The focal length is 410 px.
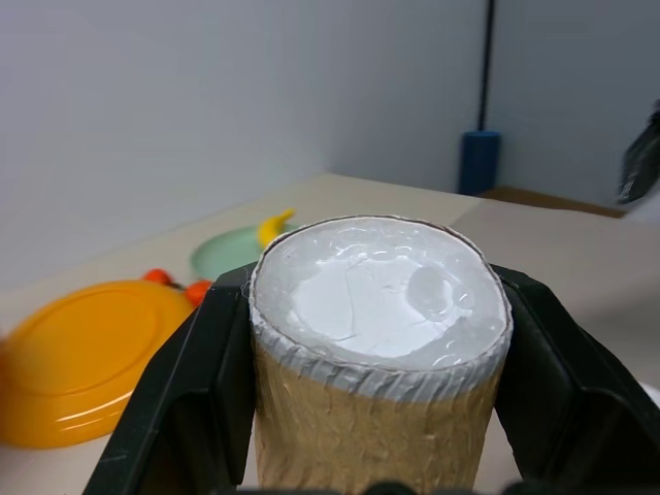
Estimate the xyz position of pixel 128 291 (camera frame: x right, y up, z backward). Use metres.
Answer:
(-0.215, -0.045, -0.432)

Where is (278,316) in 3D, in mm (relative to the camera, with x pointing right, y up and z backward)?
(-9, -12, -71)

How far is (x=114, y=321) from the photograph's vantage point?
39.3 cm

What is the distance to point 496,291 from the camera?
0.252ft

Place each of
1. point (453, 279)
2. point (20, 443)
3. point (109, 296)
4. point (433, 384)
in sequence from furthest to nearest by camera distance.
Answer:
point (109, 296) → point (20, 443) → point (453, 279) → point (433, 384)

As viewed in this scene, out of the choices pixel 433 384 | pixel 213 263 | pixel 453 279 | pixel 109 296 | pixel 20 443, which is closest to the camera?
pixel 433 384

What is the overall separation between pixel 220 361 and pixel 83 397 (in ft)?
1.095

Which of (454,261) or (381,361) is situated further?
(454,261)

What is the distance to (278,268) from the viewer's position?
0.083m

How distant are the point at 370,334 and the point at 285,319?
15 mm

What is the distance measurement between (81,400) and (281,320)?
0.334 metres

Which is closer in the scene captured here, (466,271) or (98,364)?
(466,271)

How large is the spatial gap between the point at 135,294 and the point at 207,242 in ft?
0.612

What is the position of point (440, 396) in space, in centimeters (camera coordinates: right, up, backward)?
(1.7, -2.2, -6.2)

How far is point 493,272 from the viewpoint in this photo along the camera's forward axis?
0.081 metres

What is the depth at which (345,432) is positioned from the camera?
6.5 cm

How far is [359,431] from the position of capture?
0.064 meters

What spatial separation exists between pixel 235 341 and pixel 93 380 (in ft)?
1.100

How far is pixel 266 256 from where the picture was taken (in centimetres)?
8.6

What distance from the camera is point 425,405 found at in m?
0.062

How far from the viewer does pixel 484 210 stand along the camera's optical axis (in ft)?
2.371

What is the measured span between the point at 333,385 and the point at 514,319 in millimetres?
36

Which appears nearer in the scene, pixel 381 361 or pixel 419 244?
pixel 381 361
